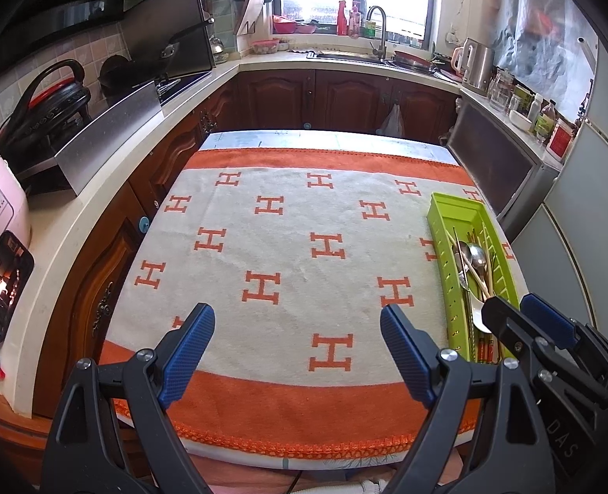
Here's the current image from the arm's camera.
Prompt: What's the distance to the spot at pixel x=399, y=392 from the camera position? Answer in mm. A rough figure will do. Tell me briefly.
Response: I'd estimate 219 millimeters.

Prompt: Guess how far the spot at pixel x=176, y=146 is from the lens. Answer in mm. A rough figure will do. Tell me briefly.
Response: That's 540 millimeters.

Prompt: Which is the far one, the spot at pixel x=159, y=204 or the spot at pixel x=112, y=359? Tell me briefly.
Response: The spot at pixel x=159, y=204 is more distant.

